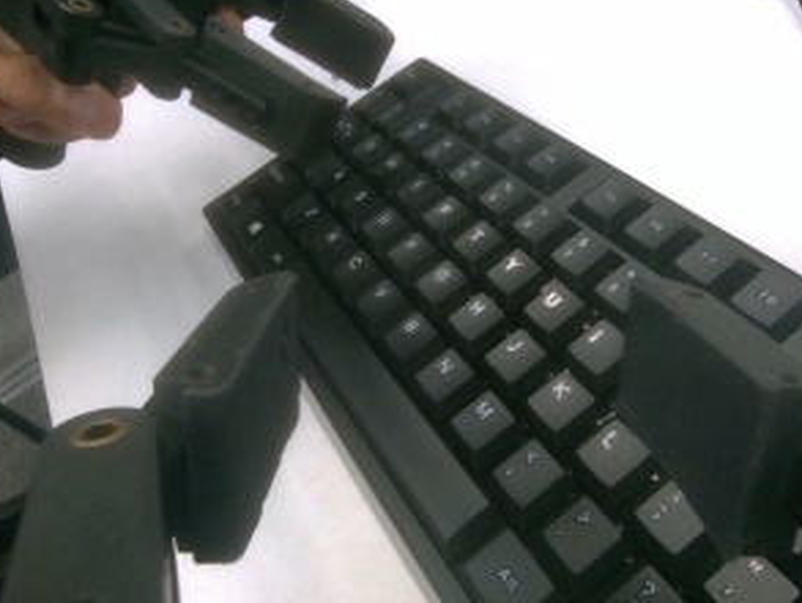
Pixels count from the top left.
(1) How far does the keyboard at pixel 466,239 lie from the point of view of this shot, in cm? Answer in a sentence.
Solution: In camera coordinates, the keyboard at pixel 466,239 has a depth of 20.2 centimetres.
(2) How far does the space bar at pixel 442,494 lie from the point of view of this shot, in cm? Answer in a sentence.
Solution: In camera coordinates, the space bar at pixel 442,494 has a depth of 15.5 centimetres.
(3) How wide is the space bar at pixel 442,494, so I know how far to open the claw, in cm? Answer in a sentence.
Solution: The estimated width of the space bar at pixel 442,494 is 1.6 centimetres.
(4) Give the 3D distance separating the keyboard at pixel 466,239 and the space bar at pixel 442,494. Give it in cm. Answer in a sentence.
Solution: The distance of the keyboard at pixel 466,239 from the space bar at pixel 442,494 is about 8.5 centimetres.
